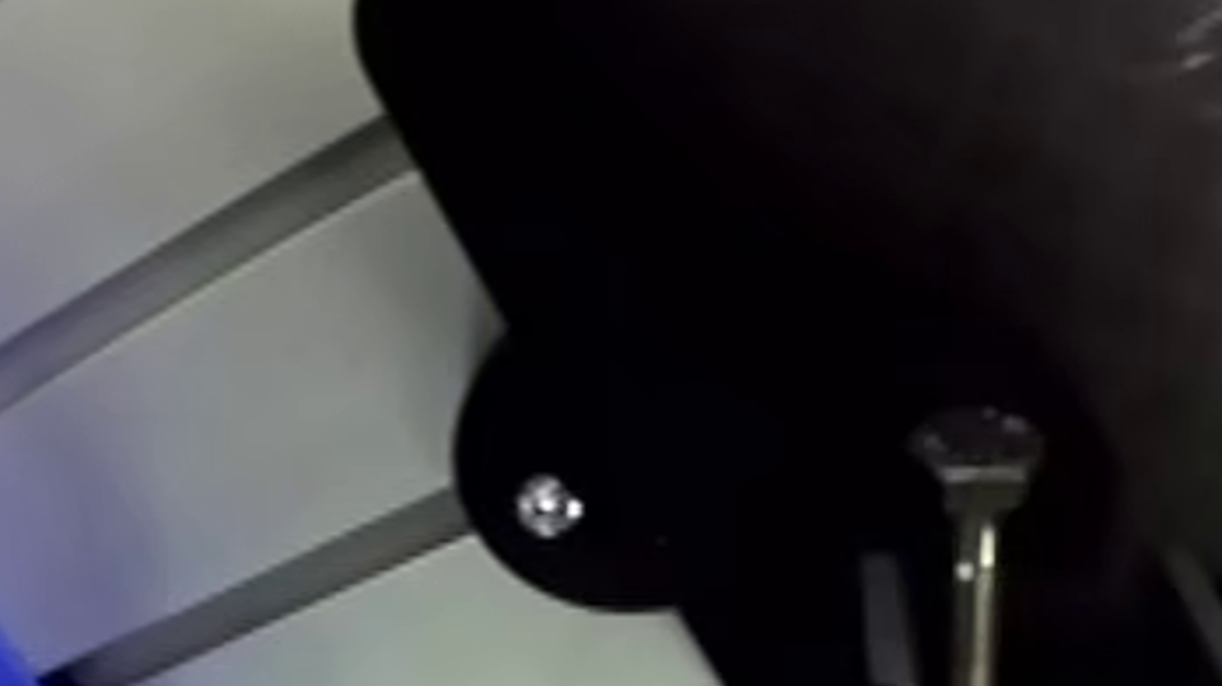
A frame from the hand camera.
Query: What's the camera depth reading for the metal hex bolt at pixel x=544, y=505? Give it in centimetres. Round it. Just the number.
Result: 18
